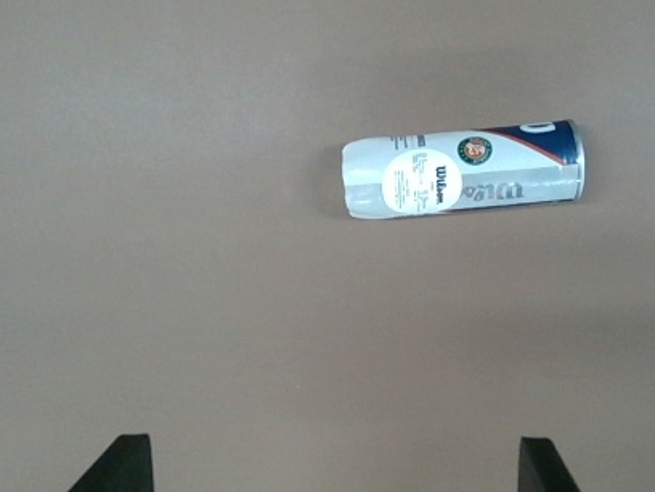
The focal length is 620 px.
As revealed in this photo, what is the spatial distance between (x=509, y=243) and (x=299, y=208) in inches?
8.44

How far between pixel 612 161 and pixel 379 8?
0.272 meters

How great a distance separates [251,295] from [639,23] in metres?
0.467

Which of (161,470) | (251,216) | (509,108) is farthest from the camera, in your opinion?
(161,470)

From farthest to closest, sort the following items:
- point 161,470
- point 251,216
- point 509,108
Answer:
1. point 161,470
2. point 251,216
3. point 509,108

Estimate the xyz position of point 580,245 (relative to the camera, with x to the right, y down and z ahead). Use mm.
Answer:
(254, -1, 606)

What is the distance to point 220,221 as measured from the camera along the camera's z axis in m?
0.642

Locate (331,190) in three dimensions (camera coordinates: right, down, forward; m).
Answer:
(0.005, -0.056, 0.626)

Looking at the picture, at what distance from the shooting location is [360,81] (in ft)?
1.993

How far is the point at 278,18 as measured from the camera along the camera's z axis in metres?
0.608

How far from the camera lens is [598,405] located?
62.5 cm

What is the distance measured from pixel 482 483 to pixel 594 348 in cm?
18.5

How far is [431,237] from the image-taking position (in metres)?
0.621

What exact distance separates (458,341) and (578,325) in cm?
12.3

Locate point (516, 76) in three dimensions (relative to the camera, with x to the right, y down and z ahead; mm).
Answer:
(184, -165, 590)

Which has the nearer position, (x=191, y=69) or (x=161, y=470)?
(x=191, y=69)

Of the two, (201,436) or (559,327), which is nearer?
(559,327)

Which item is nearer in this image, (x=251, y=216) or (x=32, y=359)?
(x=251, y=216)

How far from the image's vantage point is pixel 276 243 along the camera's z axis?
63.9 cm

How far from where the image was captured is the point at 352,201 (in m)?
0.557

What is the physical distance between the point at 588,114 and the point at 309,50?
28.0 centimetres

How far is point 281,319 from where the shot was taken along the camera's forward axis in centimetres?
64.9

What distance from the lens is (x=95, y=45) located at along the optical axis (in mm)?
632
